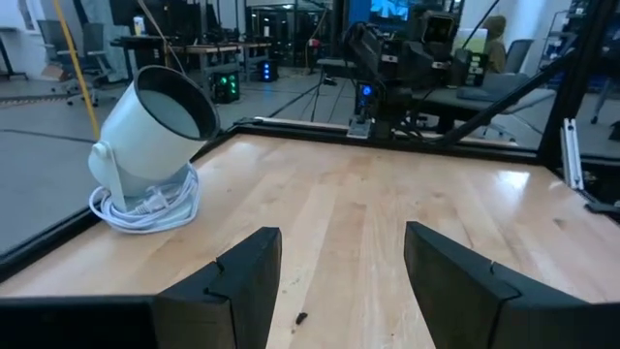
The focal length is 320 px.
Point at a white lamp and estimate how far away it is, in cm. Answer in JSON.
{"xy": [142, 189], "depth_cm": 40.5}
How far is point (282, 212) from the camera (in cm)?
45.9
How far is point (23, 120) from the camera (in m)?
3.446
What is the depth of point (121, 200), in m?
0.386
